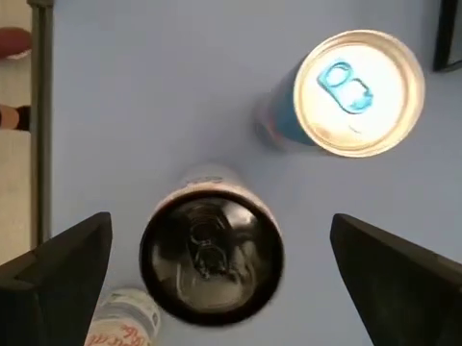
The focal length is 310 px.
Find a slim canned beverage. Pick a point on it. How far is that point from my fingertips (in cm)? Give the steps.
Where the fingertips would meet: at (226, 227), depth ≈ 10.9 cm
Slim canned beverage: at (343, 106), depth ≈ 12.2 cm
Ahead = object depth - fingertip depth = 12.2 - 10.9 = 1.3 cm
Right of the fingertips ≈ 4.7 cm
Down from the fingertips ≈ -4.5 cm
Distance = √(ahead² + right² + down²) = √(1.3² + 4.7² + (-4.5)²) = 6.6 cm
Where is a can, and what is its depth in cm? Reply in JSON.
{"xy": [125, 326], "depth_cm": 22.2}
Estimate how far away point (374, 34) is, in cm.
11.8
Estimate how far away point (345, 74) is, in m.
0.122
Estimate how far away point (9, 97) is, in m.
1.066
